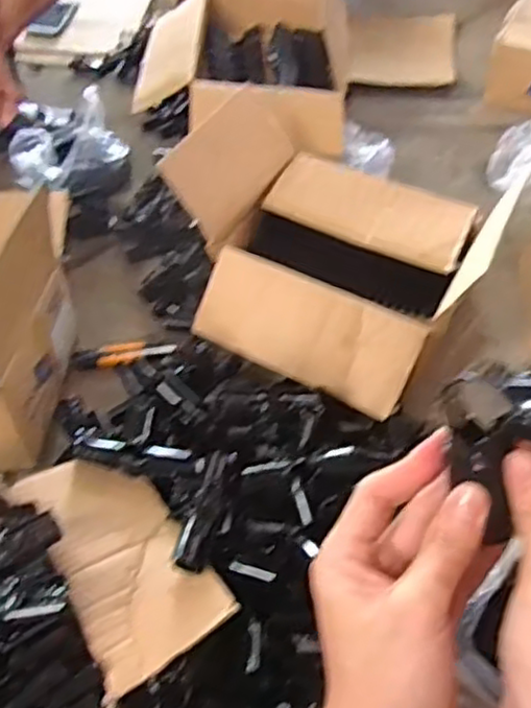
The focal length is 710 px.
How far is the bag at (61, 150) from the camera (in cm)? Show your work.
Edges: (7, 151), (130, 151)
Real span ≈ 21.8 cm
Span in the image = 130 - 7 = 123 px
Distance from the camera = focal length * real span / span in the image = 710 * 21.8 / 123 = 125.8 cm
